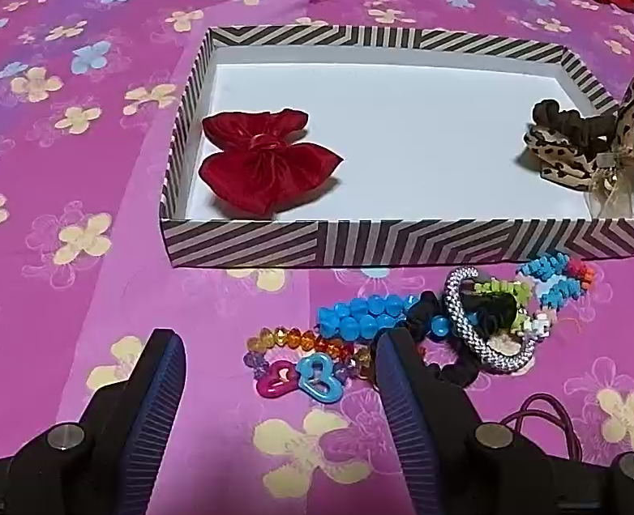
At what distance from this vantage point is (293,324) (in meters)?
0.244

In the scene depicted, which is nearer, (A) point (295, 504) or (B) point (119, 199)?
(A) point (295, 504)

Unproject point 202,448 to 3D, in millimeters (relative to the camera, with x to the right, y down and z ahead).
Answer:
(-48, 83, 200)

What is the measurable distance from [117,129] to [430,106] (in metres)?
0.240

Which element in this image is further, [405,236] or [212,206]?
[212,206]

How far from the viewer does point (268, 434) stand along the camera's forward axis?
207 millimetres

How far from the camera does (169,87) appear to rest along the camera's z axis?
1.239 feet

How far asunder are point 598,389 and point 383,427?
11.6cm

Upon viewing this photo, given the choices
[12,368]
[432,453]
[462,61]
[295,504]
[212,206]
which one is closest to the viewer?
[432,453]

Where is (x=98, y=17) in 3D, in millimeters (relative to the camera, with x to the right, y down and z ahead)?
(-246, -269, 477)

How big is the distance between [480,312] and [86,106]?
33.0 centimetres

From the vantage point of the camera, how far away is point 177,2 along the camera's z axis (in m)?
0.505

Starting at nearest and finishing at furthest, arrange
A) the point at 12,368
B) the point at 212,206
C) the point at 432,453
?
1. the point at 432,453
2. the point at 12,368
3. the point at 212,206

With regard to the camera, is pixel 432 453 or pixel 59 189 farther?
pixel 59 189

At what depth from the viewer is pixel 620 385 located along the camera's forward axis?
22.2 centimetres

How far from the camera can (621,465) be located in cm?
7.1

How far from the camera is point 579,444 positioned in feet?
0.663

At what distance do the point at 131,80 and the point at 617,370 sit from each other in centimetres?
41.4

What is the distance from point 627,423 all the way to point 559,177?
0.175 m

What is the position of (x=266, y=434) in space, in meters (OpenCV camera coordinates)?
(-0.021, 0.077, 0.207)

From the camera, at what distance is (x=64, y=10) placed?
49.6 centimetres

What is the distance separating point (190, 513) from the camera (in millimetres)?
181

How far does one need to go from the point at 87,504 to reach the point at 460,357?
0.637 ft
